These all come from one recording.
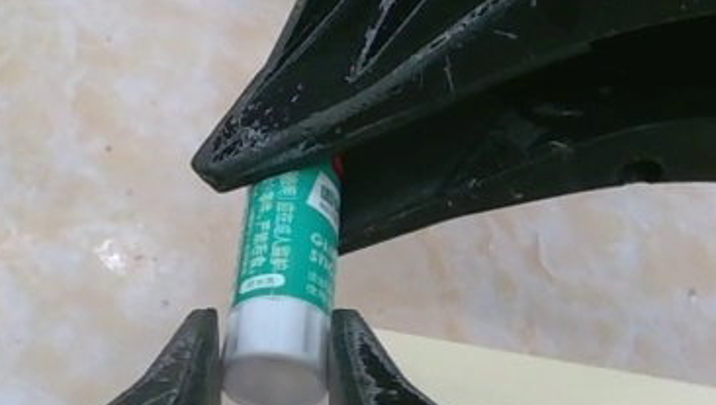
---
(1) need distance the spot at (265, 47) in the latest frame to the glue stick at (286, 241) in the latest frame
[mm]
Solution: 288
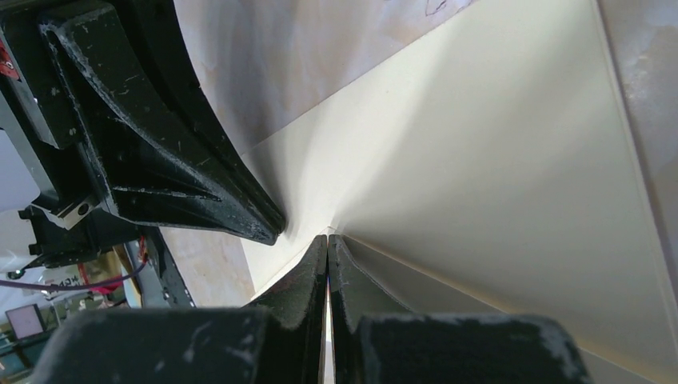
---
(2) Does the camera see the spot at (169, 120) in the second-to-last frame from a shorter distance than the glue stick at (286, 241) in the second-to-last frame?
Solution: no
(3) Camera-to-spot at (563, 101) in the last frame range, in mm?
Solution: 75
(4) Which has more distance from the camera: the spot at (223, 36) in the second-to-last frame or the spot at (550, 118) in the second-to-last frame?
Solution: spot at (223, 36) in the second-to-last frame
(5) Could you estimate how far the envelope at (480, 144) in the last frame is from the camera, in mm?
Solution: 91
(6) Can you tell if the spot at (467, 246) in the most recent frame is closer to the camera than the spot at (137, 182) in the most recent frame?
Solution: yes
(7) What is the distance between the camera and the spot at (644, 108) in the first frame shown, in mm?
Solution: 164
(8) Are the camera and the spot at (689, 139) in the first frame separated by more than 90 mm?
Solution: yes
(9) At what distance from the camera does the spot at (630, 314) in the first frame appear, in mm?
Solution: 428
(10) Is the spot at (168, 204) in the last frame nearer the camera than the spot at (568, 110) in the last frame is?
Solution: no
